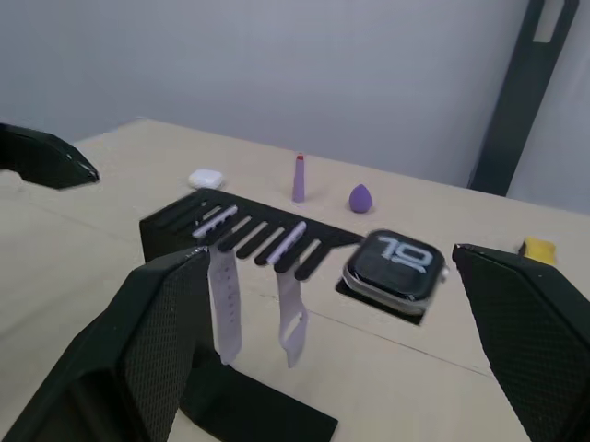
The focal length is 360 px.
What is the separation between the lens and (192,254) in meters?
0.092

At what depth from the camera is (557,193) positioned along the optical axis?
71.3cm

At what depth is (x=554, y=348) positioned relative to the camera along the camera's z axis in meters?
0.064

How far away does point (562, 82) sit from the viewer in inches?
24.52

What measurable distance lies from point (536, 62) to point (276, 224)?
640 millimetres

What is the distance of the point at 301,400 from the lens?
0.950 ft

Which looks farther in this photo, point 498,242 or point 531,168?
point 531,168

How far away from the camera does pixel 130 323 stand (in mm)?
62

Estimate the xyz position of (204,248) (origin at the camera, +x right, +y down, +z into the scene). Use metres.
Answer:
(-0.025, 0.009, 0.101)

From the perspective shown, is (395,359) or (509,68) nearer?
(395,359)

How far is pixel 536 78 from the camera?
2.024ft

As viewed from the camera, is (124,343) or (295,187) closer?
(124,343)

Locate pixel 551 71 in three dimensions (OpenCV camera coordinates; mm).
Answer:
(435, -247, 604)

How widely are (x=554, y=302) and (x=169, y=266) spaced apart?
0.077 m

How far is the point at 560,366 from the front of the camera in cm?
6.3

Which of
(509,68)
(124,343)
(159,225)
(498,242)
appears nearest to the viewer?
(124,343)

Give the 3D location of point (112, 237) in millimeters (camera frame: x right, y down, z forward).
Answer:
(-242, 26, 477)

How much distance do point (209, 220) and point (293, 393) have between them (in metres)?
0.174

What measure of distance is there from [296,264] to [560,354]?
0.444 feet

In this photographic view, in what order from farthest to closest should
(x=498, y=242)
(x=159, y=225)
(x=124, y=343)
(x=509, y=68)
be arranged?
(x=509, y=68)
(x=498, y=242)
(x=159, y=225)
(x=124, y=343)

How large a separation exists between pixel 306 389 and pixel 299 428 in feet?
0.115

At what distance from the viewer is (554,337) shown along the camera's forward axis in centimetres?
6.4

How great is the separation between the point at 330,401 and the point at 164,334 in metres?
0.257
